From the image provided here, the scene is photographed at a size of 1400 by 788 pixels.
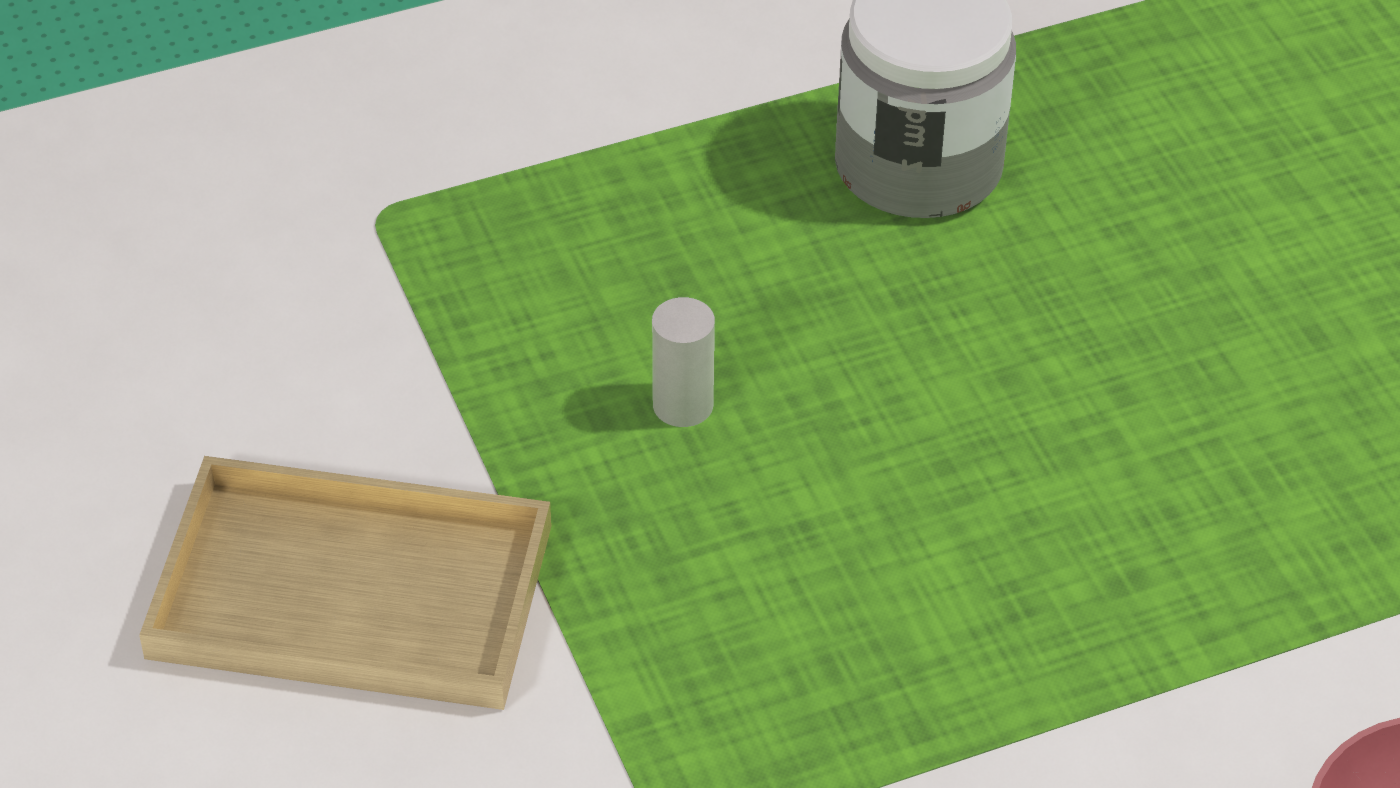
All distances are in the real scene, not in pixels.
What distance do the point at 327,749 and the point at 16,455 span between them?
9.15 inches

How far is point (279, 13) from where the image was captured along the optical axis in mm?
2922

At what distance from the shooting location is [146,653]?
4.496ft

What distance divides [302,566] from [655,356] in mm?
191

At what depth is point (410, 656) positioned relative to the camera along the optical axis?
1372 millimetres

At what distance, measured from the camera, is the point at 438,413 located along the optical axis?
147.4 centimetres

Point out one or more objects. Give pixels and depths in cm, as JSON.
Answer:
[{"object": "jar", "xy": [924, 103], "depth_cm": 149.7}, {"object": "cylinder", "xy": [683, 361], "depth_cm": 143.4}]

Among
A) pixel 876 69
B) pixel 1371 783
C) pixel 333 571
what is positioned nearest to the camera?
pixel 1371 783

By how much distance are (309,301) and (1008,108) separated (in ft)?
1.183

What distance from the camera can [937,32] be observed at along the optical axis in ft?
4.926

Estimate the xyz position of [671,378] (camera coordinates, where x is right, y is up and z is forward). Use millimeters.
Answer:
(-13, 7, 1444)

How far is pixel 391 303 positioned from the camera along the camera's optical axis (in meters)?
1.523

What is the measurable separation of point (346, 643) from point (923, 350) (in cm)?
32.3

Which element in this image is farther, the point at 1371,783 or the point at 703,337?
the point at 703,337

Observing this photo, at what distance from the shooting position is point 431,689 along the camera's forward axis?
135.4cm

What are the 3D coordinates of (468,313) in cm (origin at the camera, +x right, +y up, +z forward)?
(-11.4, 4.0, 151.7)

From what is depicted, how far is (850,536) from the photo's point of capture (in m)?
1.424

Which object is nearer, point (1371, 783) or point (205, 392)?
point (1371, 783)
